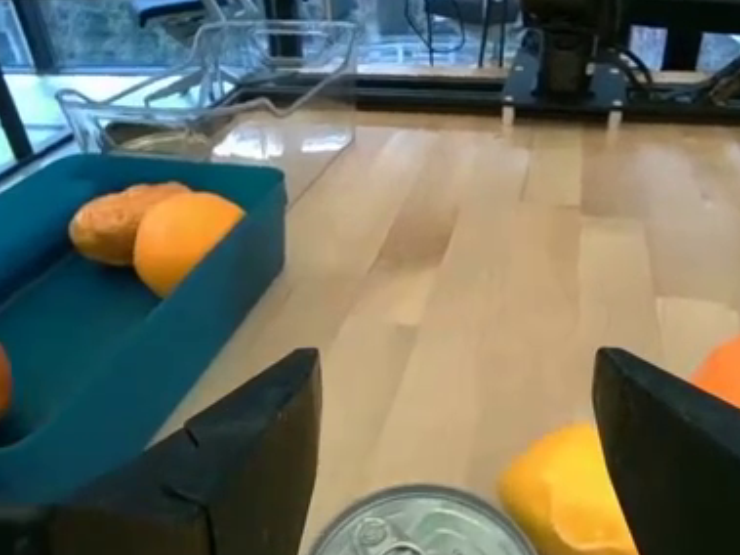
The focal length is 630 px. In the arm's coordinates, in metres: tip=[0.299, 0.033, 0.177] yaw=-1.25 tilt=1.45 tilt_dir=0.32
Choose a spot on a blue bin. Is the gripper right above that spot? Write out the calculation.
Blue bin: pixel (55, 348)
Going straight down, the gripper lands: below the image
Offset right in the image ≈ -0.221 m
Offset up in the image ≈ 0.235 m
Image right, in the arm's axes = (cos(yaw), sin(yaw)) = (cos(-1.25), sin(-1.25)) = (0.315, -0.949)
Image up, in the arm's axes = (-sin(yaw), cos(yaw)) = (0.949, 0.315)
Move = offset right · image right + offset up · image up = -0.221 · (0.315, -0.949) + 0.235 · (0.949, 0.315) = (0.153, 0.284) m
Goal = tip + move = (0.299, 0.033) + (0.153, 0.284) = (0.452, 0.317) m
Length of the move = √(0.153² + 0.284²) = 0.323 m
Lined up (within 0.02 m)? 0.323 ≥ 0.02, so no
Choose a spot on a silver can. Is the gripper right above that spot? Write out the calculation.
Silver can: pixel (416, 550)
Going straight down, the gripper lands: below the image
Offset right in the image ≈ -0.003 m
Offset up in the image ≈ 0.068 m
Image right, in the arm's axes = (cos(yaw), sin(yaw)) = (cos(-1.25), sin(-1.25)) = (0.315, -0.949)
Image up, in the arm's axes = (-sin(yaw), cos(yaw)) = (0.949, 0.315)
Move = offset right · image right + offset up · image up = -0.003 · (0.315, -0.949) + 0.068 · (0.949, 0.315) = (0.064, 0.024) m
Goal = tip + move = (0.299, 0.033) + (0.064, 0.024) = (0.363, 0.057) m
Length of the move = √(0.064² + 0.024²) = 0.068 m
Lined up (within 0.02 m)? 0.068 ≥ 0.02, so no
